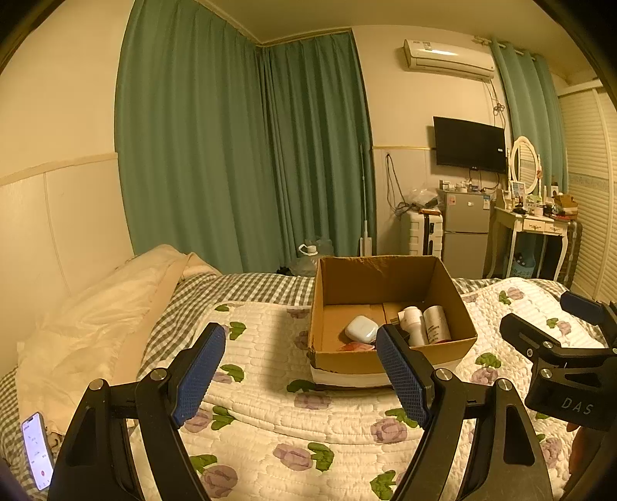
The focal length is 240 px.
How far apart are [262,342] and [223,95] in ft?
5.425

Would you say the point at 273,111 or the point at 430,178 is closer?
the point at 430,178

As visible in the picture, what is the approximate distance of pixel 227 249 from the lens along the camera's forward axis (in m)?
1.463

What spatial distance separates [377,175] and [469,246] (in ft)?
3.226

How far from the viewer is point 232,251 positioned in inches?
59.82

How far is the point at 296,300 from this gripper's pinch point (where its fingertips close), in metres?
0.364

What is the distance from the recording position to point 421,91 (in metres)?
1.470

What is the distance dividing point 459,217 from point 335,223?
1117 millimetres

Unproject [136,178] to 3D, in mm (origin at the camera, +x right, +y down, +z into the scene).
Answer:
(-708, -370, 805)

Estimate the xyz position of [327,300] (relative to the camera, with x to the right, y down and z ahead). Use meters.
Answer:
(0.053, 0.070, 0.444)

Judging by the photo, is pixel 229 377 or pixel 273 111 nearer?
pixel 229 377

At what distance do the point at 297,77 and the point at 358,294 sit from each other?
2308mm

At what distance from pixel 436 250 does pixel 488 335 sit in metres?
1.432

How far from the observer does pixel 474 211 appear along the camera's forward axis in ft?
4.519

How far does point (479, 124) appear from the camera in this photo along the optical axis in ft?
4.372

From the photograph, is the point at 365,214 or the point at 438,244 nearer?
the point at 438,244

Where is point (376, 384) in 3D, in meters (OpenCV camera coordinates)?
(0.103, 0.161, 0.277)

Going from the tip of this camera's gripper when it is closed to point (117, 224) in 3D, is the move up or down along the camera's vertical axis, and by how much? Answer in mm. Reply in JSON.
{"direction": "up", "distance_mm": 183}

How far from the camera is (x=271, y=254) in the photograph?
2127mm

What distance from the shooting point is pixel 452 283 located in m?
0.312

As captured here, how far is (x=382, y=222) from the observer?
202.0 centimetres

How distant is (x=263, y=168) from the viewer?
1930mm

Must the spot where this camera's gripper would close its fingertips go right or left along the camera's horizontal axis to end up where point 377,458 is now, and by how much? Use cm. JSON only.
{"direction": "right", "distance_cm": 9.2}

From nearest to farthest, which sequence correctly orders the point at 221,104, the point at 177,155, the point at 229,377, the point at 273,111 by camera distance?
the point at 229,377, the point at 177,155, the point at 221,104, the point at 273,111

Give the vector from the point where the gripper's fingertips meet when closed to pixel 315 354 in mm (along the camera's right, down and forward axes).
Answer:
(17, 66, 120)

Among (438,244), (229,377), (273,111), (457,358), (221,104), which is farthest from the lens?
(273,111)

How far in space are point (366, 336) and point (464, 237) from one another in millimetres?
1607
